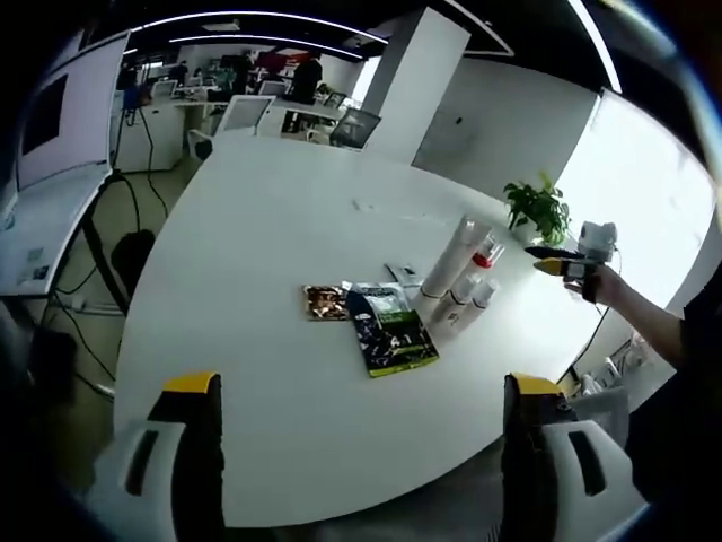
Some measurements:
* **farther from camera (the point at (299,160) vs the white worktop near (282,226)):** the point at (299,160)
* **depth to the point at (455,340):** 37cm
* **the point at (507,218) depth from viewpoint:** 122cm
